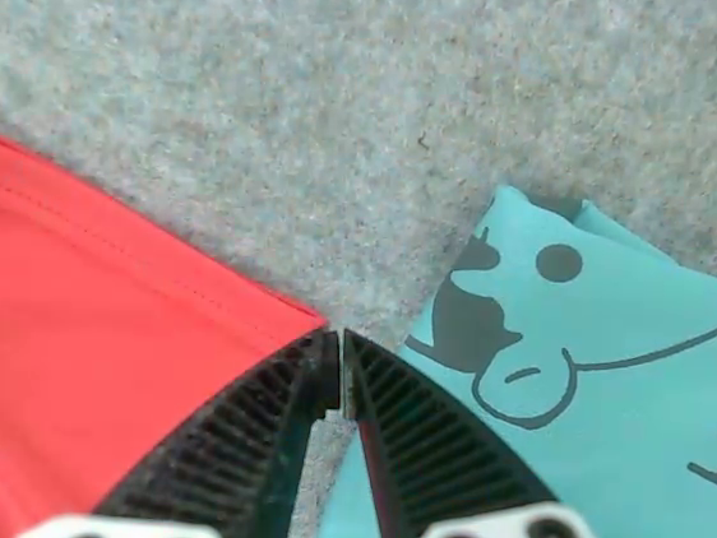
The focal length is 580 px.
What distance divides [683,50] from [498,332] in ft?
0.27

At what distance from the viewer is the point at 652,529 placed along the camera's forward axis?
0.17 meters

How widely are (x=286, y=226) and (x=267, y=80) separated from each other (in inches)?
1.43

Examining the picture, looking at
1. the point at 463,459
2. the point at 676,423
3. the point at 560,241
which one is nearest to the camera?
the point at 463,459

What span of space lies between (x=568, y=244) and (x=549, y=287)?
12mm

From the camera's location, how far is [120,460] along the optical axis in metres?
0.16

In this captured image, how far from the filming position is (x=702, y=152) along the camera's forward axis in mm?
149

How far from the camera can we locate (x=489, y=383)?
15.0 centimetres

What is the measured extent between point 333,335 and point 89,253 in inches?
2.61

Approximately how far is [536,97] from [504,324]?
57 millimetres

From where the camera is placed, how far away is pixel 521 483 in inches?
3.41

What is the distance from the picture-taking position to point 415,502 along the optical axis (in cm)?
8.5

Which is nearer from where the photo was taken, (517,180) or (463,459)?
(463,459)

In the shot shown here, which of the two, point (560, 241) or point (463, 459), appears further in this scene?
point (560, 241)

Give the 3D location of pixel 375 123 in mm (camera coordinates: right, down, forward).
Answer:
(4, -36, 145)

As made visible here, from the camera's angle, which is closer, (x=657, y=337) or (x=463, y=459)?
(x=463, y=459)

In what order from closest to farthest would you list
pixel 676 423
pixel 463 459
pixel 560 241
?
pixel 463 459 < pixel 560 241 < pixel 676 423

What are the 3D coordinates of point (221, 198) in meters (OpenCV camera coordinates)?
(-0.035, -0.018, 0.150)

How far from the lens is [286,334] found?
0.512 feet

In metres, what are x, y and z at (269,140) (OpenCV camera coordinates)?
(-0.022, -0.032, 0.145)

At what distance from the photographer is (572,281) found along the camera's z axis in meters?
0.14

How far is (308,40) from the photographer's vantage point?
13.8cm
